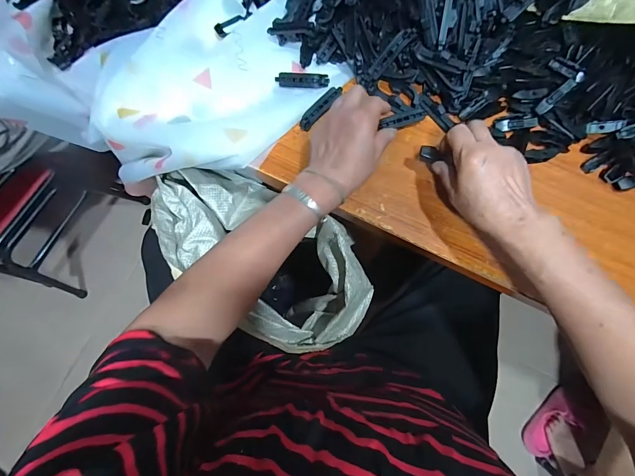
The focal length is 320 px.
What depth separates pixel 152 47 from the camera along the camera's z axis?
1.403ft

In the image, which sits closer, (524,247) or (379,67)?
(524,247)

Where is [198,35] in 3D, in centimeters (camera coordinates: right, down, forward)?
(-16.3, -27.8, 43.8)

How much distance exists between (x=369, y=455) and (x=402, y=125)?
0.38m

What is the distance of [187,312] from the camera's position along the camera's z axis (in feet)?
0.93

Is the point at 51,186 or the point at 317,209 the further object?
the point at 51,186

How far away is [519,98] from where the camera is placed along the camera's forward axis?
427mm

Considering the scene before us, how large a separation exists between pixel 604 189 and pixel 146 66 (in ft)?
2.02

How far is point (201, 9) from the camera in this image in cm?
44.8

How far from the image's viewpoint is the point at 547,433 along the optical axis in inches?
33.28

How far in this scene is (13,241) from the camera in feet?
2.37

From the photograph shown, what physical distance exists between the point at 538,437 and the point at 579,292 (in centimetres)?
84.5

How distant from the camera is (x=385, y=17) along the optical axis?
416 mm

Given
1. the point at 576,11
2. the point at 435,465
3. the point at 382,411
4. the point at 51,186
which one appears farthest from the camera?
the point at 51,186

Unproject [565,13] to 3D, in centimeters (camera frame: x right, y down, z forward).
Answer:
(31.3, -28.3, 40.2)

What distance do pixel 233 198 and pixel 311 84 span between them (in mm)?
230

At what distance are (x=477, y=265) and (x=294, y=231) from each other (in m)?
0.23

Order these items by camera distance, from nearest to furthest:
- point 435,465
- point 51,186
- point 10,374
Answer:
point 435,465
point 51,186
point 10,374

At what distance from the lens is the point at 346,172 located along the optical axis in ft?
1.12

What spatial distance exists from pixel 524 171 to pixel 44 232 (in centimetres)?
98.9

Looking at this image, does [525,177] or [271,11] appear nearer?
[525,177]

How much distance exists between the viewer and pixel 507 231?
307 mm

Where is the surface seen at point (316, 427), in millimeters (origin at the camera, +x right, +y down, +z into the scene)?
(-1, 149, 251)
